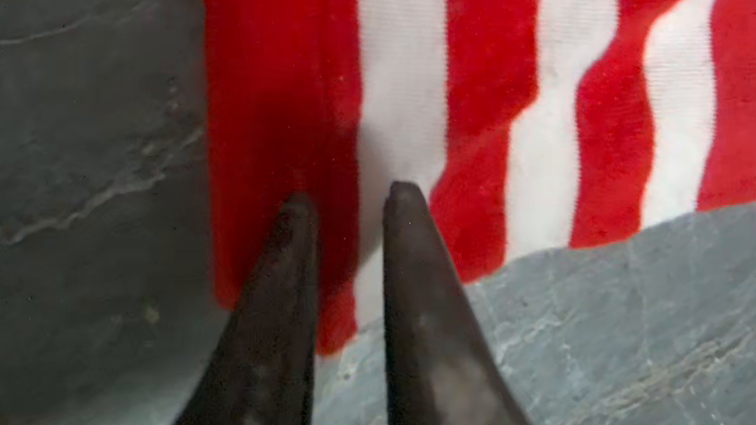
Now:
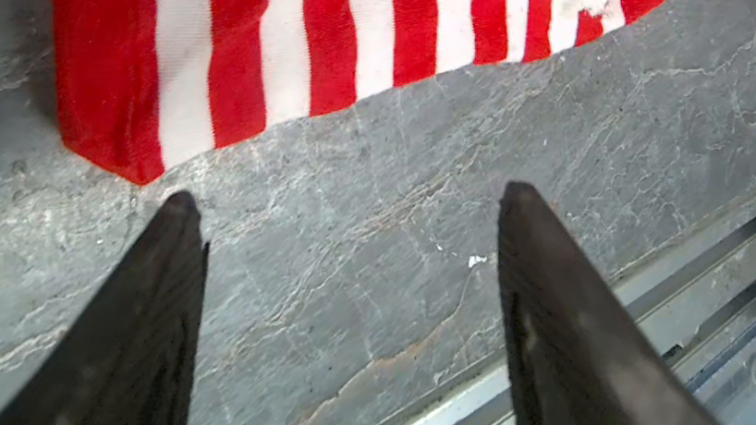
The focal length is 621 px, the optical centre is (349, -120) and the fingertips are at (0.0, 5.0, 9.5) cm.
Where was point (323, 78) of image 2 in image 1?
[595, 197]
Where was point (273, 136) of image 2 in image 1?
[509, 271]
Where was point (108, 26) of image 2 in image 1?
[289, 114]
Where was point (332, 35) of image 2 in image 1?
[615, 136]
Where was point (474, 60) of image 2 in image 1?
out of view
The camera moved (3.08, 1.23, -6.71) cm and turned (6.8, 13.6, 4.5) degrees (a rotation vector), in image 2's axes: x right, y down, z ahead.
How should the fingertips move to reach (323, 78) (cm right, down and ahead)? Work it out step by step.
Same point in image 1: (595, 197)
Lens distortion: small
Without the rotation = (595, 197) rotated by (-6.8, -13.6, -4.5) degrees = (473, 255)
Parallax in y = 255 - 78 = 177 px
Pixels from centre = 255 - (-120) = 375 px
Depth = (focal length × move down - pixels from centre × move ahead) / parallax = (621 × 1.23 - 375 × (-6.71)) / 177 = (763.83 - (-2516.25)) / 177 = 3280.08 / 177 = 18.5 cm
Right of the camera ≈ -0.8 cm
Down from the camera ≈ 5.5 cm
From the fingertips = (right, down, depth) - fingertips = (-0.8, 5.5, 18.5) - (0.0, 5.0, 9.5) = (-0.8, 0.5, 9.0) cm
Is that point where the fingertips would close? no
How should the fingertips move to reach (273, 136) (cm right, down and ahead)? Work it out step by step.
Same point in image 1: (509, 271)
Lens distortion: small
Without the rotation = (509, 271) rotated by (-6.8, -13.6, -4.5) degrees = (399, 355)
Parallax in y = 355 - 136 = 219 px
Pixels from centre = 355 - (-120) = 475 px
Depth = (focal length × move down - pixels from centre × move ahead) / parallax = (621 × 1.23 - 475 × (-6.71)) / 219 = (763.83 - (-3187.25)) / 219 = 3951.08 / 219 = 18.0 cm
Right of the camera ≈ -2.2 cm
Down from the camera ≈ 7.0 cm
From the fingertips = (right, down, depth) - fingertips = (-2.2, 7.0, 18.0) - (0.0, 5.0, 9.5) = (-2.2, 2.0, 8.5) cm
Is that point where the fingertips would close? no
